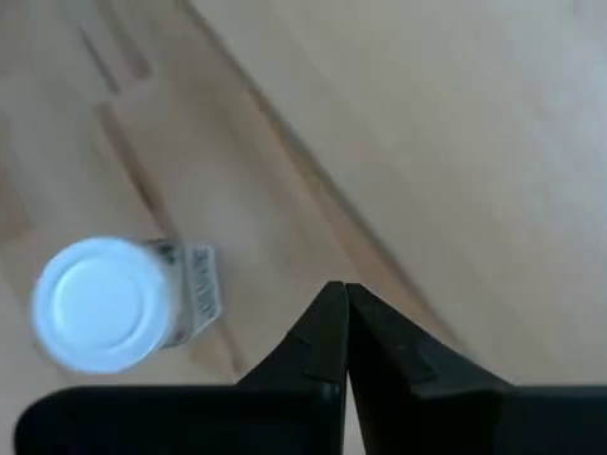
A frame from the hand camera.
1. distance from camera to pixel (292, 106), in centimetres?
Around 25.1 cm
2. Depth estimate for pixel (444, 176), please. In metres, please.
Around 0.251 m
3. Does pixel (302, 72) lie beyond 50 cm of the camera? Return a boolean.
False
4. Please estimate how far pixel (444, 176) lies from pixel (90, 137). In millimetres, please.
Around 216 mm
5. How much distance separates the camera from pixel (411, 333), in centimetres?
Around 7.4 cm
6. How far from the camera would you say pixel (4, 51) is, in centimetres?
Around 24.6 cm
